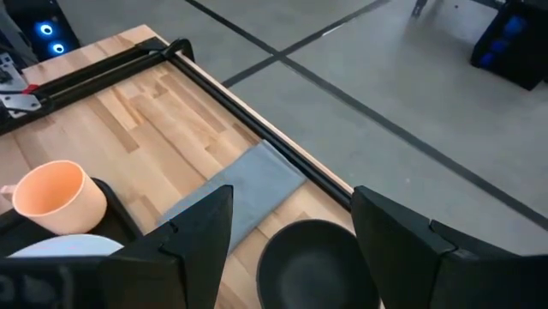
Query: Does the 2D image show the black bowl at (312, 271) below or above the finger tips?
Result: In the 2D image, the black bowl at (312, 271) is below the finger tips.
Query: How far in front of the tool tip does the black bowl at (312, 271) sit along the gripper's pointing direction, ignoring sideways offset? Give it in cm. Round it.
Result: About 21 cm along the axis.
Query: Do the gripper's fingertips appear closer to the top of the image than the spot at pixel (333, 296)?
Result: Yes.
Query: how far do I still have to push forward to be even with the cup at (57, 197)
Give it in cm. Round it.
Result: 27 cm ahead.
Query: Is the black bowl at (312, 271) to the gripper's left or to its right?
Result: That's right.
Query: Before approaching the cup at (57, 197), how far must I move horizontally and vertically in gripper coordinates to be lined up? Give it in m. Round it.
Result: The gripper should go 0.33 m left and 0.15 m down.
